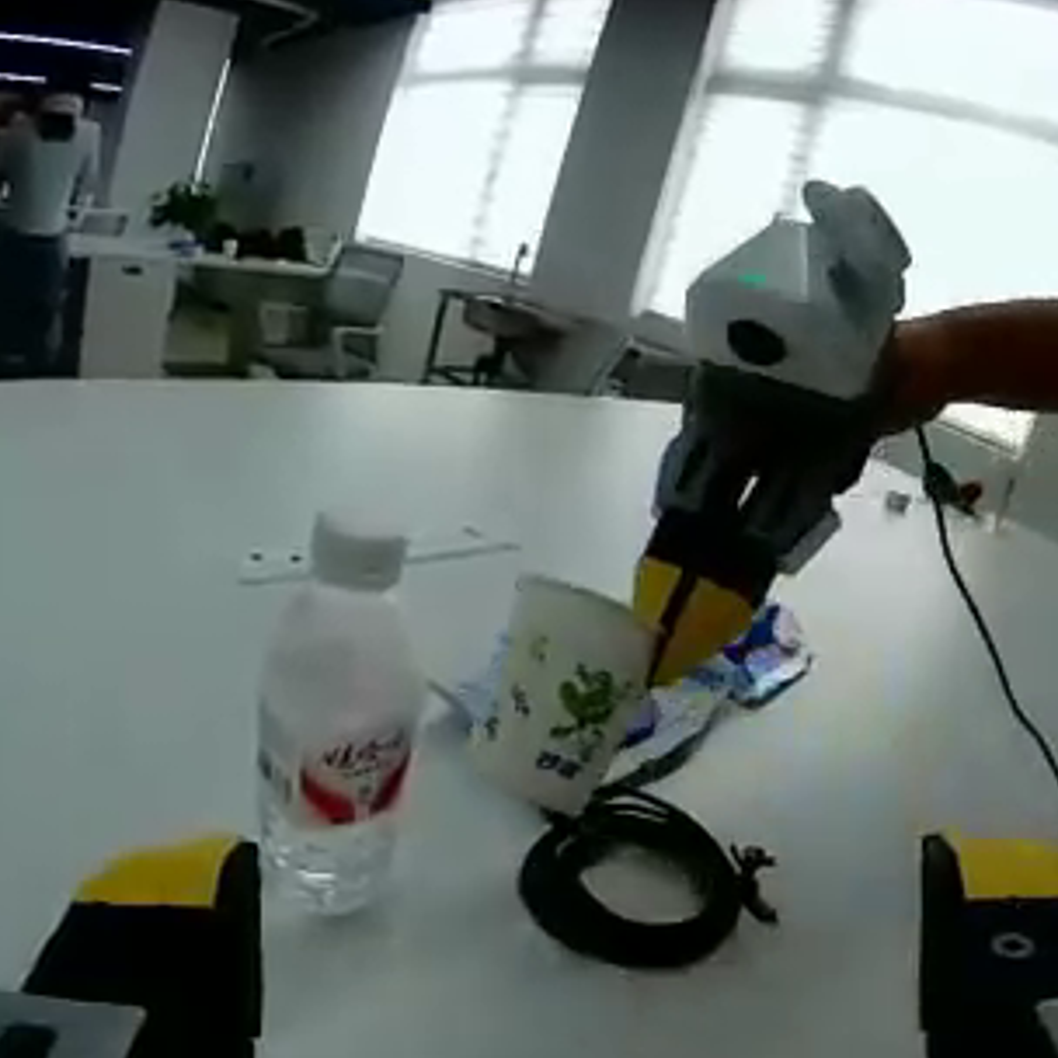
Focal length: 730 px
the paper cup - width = 5.3 cm.
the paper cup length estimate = 8.4 cm.
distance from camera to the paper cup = 26.6 cm.
